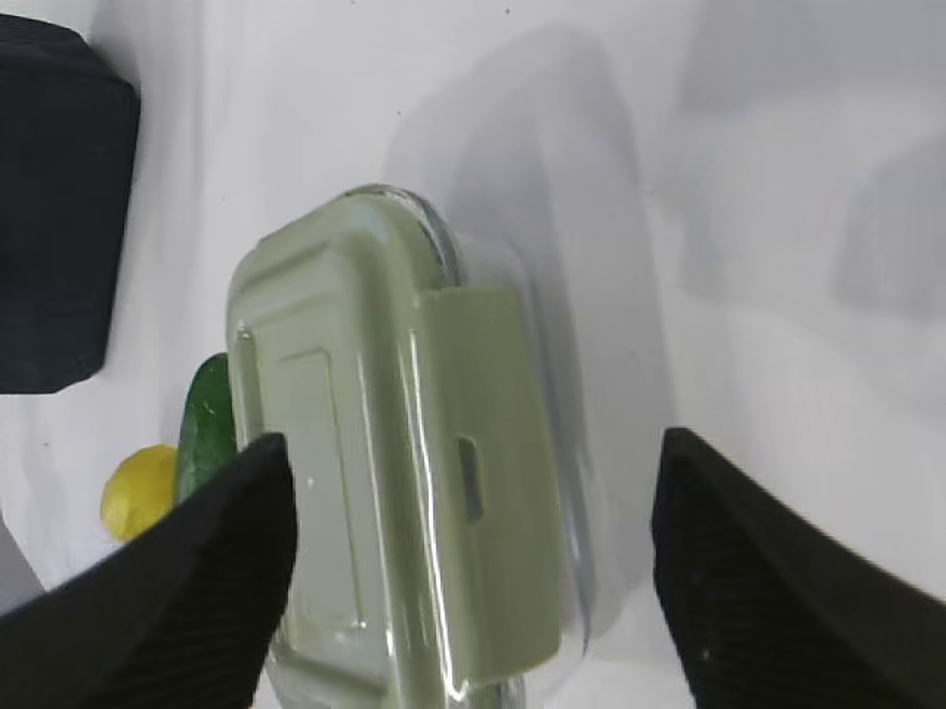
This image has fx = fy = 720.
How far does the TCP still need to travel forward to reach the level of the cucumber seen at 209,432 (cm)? approximately 17.6 cm
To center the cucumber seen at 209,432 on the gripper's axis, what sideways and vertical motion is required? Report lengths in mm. left 112 mm, down 101 mm
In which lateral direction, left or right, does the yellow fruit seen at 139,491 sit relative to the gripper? left
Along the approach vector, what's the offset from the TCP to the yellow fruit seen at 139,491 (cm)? approximately 22.9 cm
